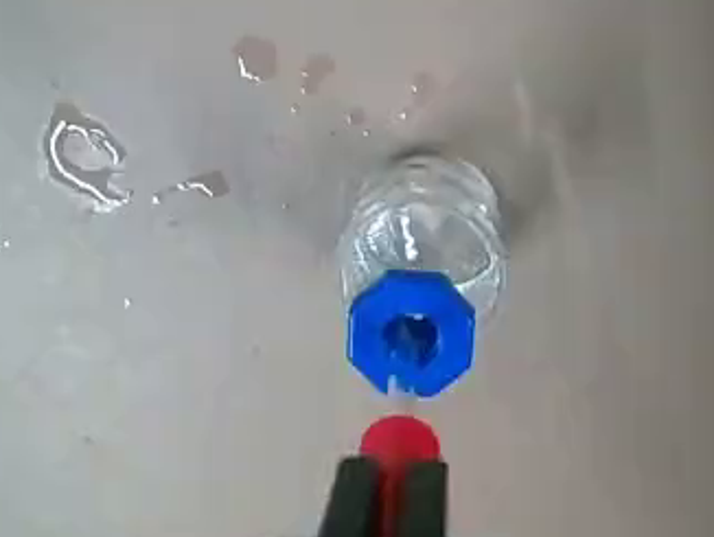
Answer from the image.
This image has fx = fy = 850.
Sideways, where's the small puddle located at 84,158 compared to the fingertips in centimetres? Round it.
13 centimeters left.
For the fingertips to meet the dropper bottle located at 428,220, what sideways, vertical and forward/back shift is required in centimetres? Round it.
0 centimeters right / 4 centimeters up / 12 centimeters forward.
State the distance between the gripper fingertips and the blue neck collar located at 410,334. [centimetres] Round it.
About 8 centimeters.
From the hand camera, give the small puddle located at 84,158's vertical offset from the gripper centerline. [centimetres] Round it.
5 centimeters up.
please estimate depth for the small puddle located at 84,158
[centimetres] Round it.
About 33 centimeters.
